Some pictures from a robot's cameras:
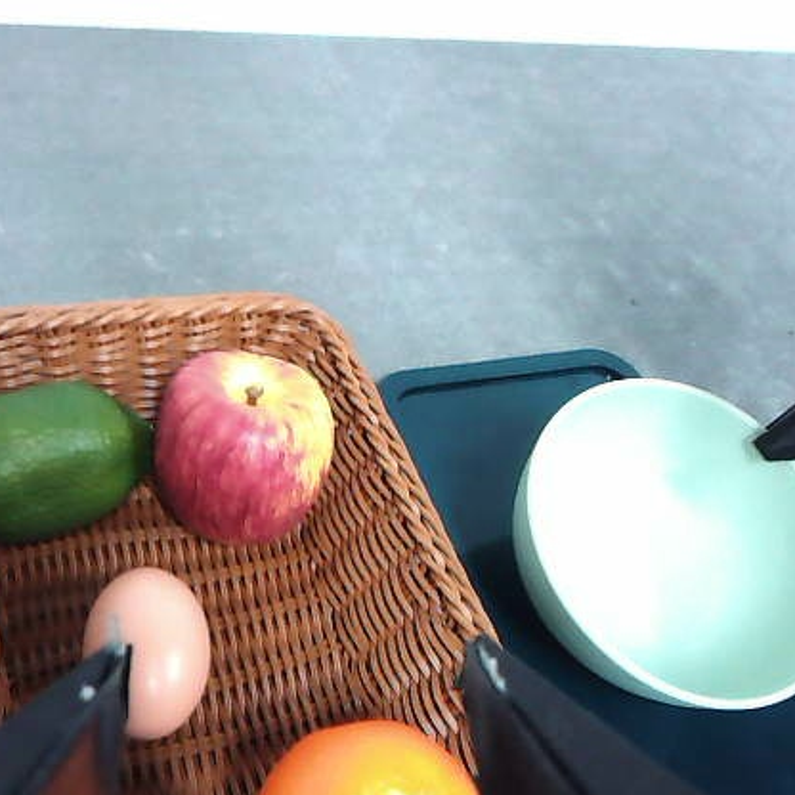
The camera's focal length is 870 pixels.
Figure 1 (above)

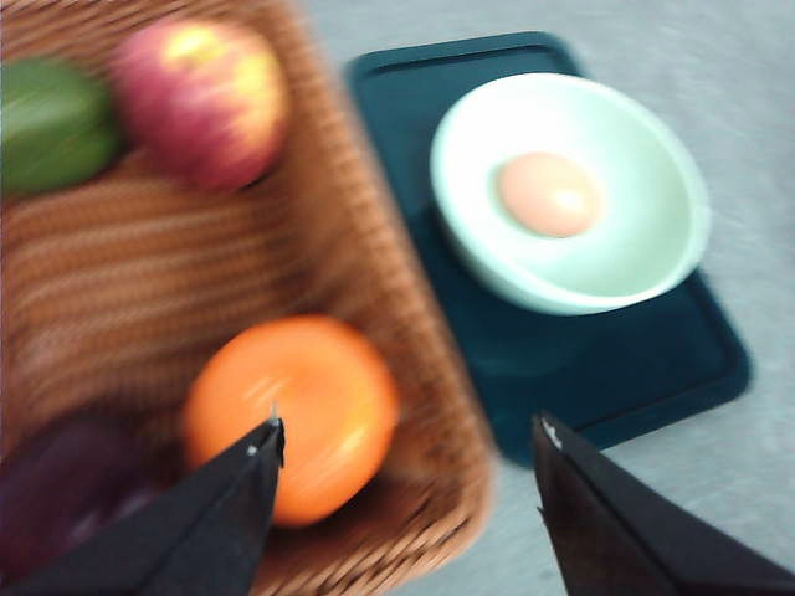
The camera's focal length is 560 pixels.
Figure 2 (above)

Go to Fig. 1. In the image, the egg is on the left.
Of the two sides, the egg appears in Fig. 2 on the right.
